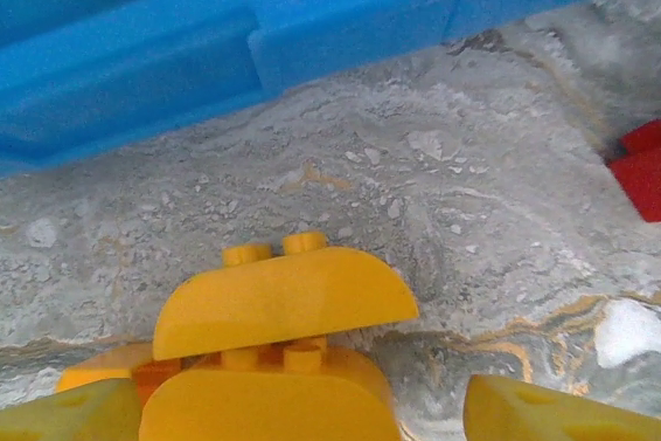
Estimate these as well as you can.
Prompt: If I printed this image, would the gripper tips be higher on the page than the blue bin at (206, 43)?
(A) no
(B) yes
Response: A

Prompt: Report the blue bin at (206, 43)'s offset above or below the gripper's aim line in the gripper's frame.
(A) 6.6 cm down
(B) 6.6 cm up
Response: B

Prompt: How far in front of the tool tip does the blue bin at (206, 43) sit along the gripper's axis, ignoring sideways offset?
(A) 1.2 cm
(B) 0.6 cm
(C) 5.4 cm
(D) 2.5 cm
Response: D

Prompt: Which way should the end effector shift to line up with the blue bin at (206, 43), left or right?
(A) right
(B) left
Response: B

